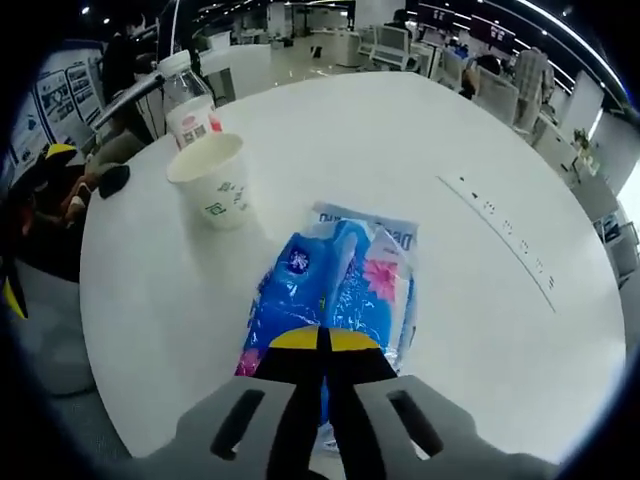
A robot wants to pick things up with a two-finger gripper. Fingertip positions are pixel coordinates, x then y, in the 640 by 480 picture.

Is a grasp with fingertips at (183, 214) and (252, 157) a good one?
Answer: Yes

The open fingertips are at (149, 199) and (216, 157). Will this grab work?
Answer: No

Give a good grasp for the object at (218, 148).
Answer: [[175, 200], [252, 157]]

